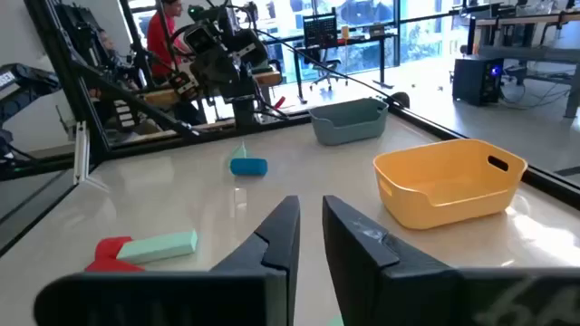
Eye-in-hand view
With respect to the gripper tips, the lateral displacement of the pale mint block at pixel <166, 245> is 157 mm to the left.
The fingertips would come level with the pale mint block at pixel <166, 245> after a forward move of 197 mm.
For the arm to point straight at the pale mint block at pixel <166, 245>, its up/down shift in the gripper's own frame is 162 mm down.
